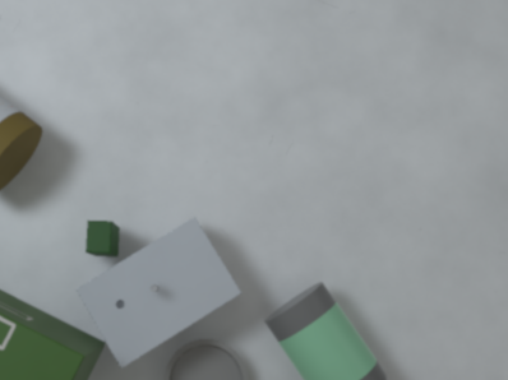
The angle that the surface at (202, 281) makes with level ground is 0 deg.
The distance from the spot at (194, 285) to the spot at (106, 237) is 6.2 centimeters.
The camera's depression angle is 81 deg.
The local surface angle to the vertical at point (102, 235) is 89 deg.
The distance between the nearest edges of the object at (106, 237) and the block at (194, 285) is 0.7 centimeters.
